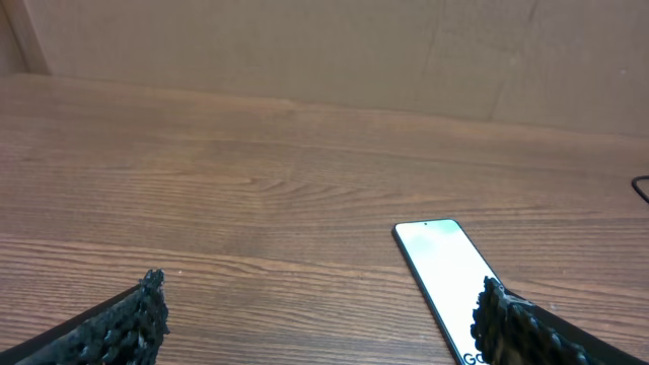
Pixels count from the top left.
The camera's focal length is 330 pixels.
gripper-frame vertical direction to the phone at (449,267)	Down
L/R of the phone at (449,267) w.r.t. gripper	Right
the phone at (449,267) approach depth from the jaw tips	17.1 centimetres
